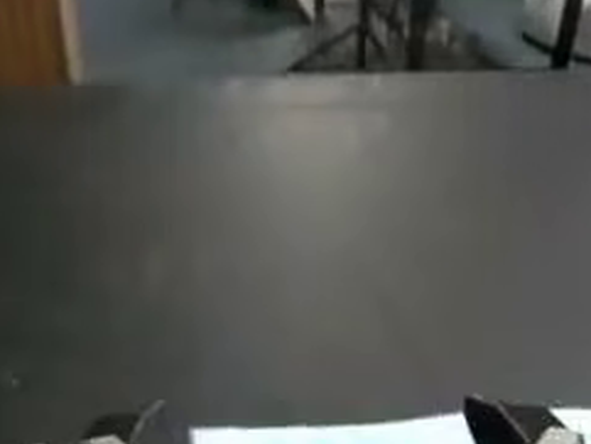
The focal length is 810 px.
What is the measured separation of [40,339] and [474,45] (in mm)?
2844

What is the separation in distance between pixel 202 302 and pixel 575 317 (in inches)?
6.65

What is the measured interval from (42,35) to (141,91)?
50.7 cm

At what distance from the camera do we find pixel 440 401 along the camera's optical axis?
317 mm

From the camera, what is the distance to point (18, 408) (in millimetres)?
302

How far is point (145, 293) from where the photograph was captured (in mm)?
367

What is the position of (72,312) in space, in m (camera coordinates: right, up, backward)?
(-0.098, -0.040, -0.352)

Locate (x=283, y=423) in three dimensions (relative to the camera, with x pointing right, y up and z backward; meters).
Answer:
(-0.005, -0.075, -0.303)

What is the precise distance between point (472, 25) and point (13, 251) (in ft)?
9.90

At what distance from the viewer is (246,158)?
48.4cm

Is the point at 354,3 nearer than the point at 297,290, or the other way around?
the point at 297,290

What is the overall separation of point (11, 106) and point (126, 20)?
8.942 feet

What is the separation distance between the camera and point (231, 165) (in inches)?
18.67

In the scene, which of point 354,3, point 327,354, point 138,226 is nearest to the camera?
point 327,354

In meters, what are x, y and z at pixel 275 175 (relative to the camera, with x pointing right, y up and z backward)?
(-0.011, 0.027, -0.468)

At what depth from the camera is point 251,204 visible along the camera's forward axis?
43.7 centimetres

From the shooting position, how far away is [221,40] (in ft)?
9.76

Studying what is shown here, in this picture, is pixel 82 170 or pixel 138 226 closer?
pixel 138 226

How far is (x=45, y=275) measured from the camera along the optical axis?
0.37 metres

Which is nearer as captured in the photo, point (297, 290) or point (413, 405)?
point (413, 405)

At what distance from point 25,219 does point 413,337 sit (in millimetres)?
207

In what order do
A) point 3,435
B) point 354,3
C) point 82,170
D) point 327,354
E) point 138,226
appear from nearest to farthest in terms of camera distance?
point 3,435
point 327,354
point 138,226
point 82,170
point 354,3

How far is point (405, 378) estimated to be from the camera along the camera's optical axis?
327mm
